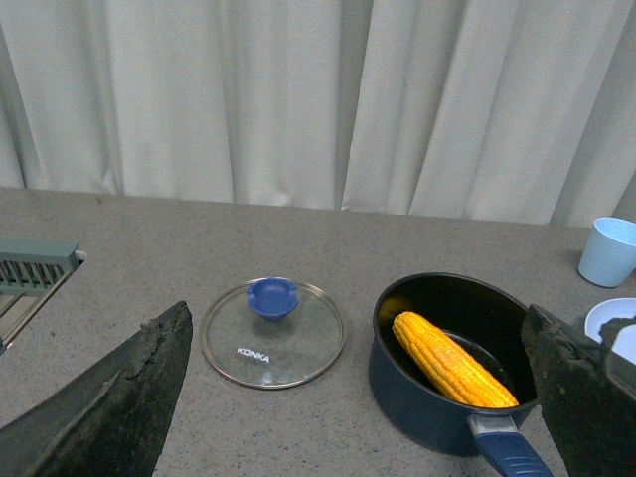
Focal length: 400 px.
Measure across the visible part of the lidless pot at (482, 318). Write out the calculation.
Real size ≈ 18.1 cm
Edges: (437, 273), (464, 455)
Size in pixels = sqrt((464 - 437)^2 + (455 - 273)^2) = 184 px
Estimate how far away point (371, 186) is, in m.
0.695
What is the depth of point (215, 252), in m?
0.600
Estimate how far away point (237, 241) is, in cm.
62.6
